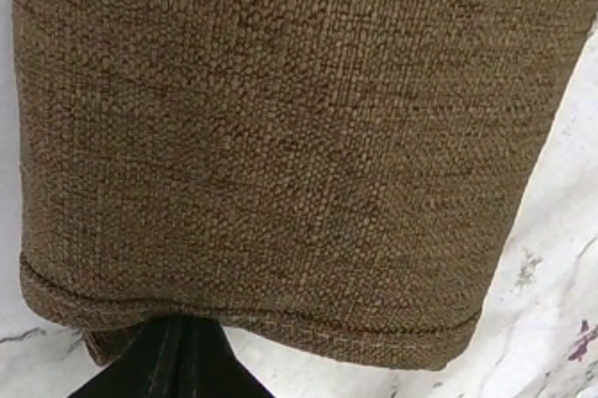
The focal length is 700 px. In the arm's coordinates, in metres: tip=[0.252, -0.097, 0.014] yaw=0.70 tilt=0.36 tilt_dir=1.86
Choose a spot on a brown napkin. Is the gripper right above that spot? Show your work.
Brown napkin: at (306, 9)
Spot straight below the gripper: (184, 306)
Offset right in the image ≈ 0.014 m
Offset up in the image ≈ 0.071 m
Image right, in the arm's axes = (cos(yaw), sin(yaw)) = (cos(0.70), sin(0.70)) = (0.765, 0.644)
Image up, in the arm's axes = (-sin(yaw), cos(yaw)) = (-0.644, 0.765)
Move = offset right × image right + offset up × image up = 0.014 × (0.765, 0.644) + 0.071 × (-0.644, 0.765) = (-0.035, 0.063) m
Goal = tip + move = (0.252, -0.097) + (-0.035, 0.063) = (0.217, -0.034) m
Length of the move = √((-0.035)² + 0.063²) = 0.072 m
Lined up (within 0.02 m)? 0.072 ≥ 0.02, so no
